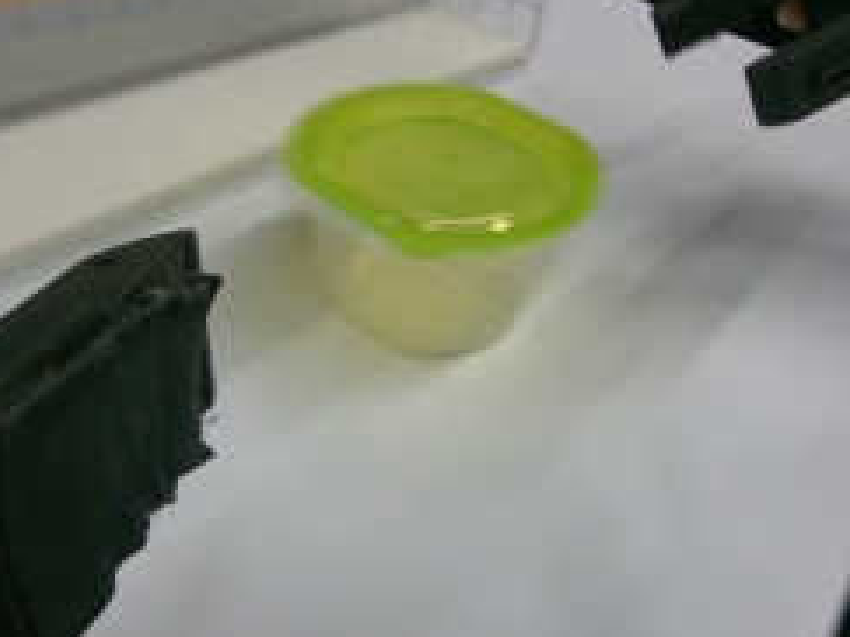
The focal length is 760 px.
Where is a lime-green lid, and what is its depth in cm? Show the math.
Pixel: (459, 176)
Endpoints: (288, 171), (599, 171)
Size in pixels = 599 − 288 = 311 px
Actual size ≈ 10.5 cm
Distance from the camera = focal length × actual size ÷ size in pixels = 760 × 10.5 ÷ 311 = 25.7 cm
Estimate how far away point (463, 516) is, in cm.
21.8
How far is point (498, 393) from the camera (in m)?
0.259
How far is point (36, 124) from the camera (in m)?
0.319
